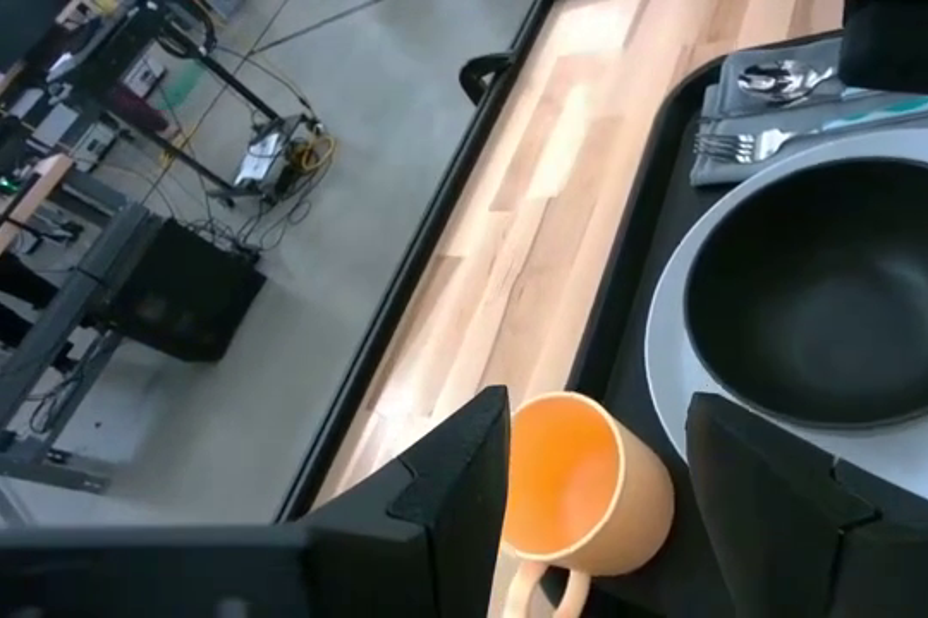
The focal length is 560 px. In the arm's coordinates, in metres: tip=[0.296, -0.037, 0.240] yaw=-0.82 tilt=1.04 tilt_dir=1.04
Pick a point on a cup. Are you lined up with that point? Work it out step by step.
Cup: pixel (578, 490)
Going straight down, the gripper lands at: (774, 598)
Error right in the image ≈ -0.101 m
Error up in the image ≈ 0.067 m
Image right, in the arm's axes = (cos(yaw), sin(yaw)) = (cos(-0.82), sin(-0.82)) = (0.682, -0.731)
Image up, in the arm's axes = (-sin(yaw), cos(yaw)) = (0.731, 0.682)
Move = error right × image right + error up × image up = -0.101 × (0.682, -0.731) + 0.067 × (0.731, 0.682) = (-0.020, 0.120) m
New position = tip + move = (0.296, -0.037) + (-0.020, 0.120) = (0.276, 0.083) m
Distance to move = √((-0.020)² + 0.120²) = 0.122 m
Lined up (within 0.02 m)? 0.122 ≥ 0.02, so no
